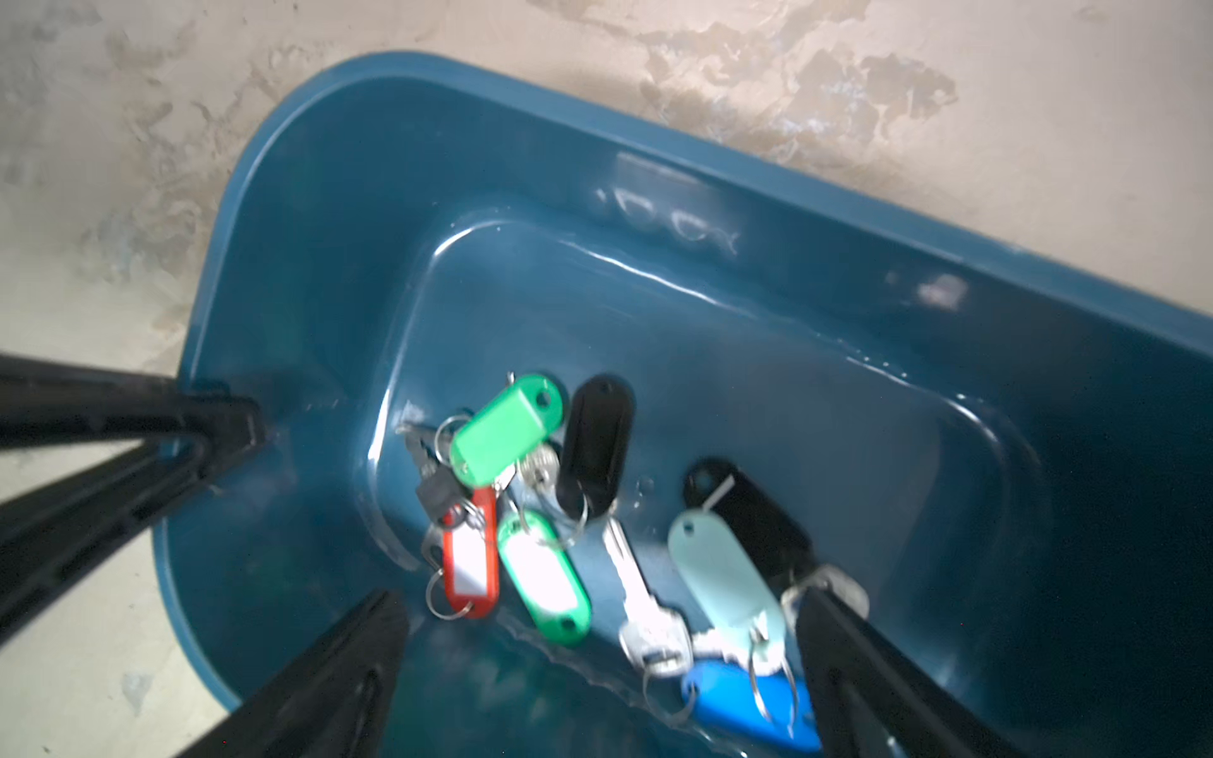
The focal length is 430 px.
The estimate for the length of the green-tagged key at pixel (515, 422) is 0.052 m.
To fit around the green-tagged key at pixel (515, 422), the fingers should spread 0.024 m.
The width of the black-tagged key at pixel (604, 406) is 0.024 m.
